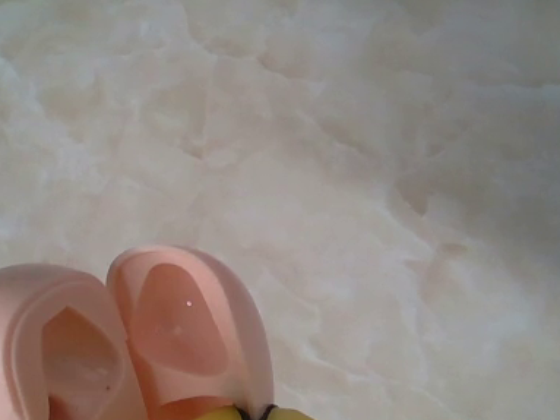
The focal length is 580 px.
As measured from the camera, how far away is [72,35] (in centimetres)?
25.3

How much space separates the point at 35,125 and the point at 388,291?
0.167 m

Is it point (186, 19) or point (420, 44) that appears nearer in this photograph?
point (420, 44)

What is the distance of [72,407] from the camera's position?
0.262 feet

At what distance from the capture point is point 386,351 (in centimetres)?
19.4

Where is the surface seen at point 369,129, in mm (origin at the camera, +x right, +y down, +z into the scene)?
(32, -29, 210)

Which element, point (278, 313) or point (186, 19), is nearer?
point (278, 313)

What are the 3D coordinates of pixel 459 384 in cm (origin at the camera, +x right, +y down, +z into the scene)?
(5.8, 5.6, 18.7)

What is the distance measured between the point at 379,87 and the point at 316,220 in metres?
0.053

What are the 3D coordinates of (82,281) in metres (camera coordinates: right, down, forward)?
(-0.028, 0.010, 0.079)

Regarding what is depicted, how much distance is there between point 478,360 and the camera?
0.186 metres

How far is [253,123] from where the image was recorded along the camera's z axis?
22.2 centimetres

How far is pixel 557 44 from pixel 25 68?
0.712 ft

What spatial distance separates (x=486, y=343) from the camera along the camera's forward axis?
0.613 ft

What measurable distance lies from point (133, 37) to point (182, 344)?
189 mm

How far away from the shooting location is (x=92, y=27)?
0.823 ft

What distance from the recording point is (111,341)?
8.4 cm

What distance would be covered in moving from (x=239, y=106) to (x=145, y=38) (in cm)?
5.4

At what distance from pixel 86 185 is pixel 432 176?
0.452 ft

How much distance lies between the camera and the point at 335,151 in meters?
0.212
